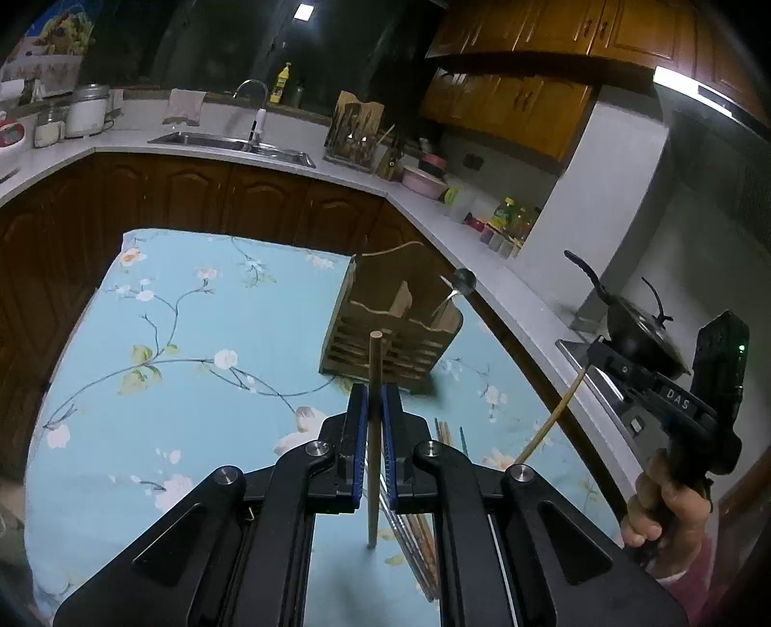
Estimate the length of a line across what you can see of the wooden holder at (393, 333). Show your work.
Real span ≈ 15.0 cm
Edge pixels: (337, 297), (458, 332)
Apparent span = √((458 - 337)² + (332 - 297)²) = 126 px
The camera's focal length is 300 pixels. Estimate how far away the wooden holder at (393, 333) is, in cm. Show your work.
Depth = focal length · real span / apparent span = 300 · 15.0 / 126 = 35.7 cm
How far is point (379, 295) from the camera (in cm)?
38.8
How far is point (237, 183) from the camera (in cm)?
107.3
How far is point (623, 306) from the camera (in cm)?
55.0
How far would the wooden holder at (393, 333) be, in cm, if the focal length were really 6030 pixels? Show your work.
Depth = focal length · real span / apparent span = 6030 · 15.0 / 126 = 717.9 cm
